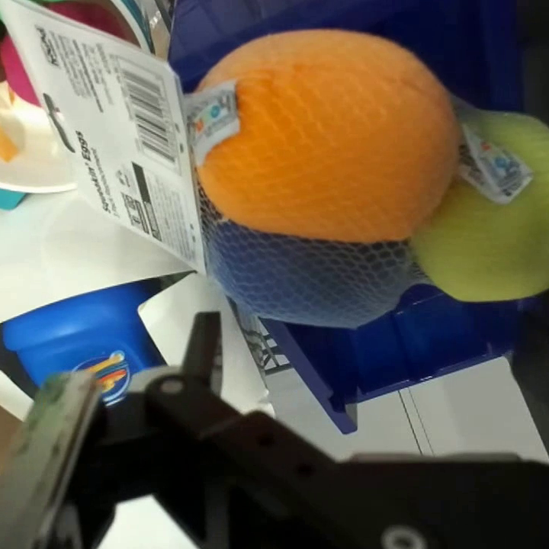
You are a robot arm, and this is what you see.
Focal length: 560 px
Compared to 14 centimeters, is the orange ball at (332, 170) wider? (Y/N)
N
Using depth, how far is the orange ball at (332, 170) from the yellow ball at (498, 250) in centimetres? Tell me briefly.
approx 6.0 centimeters
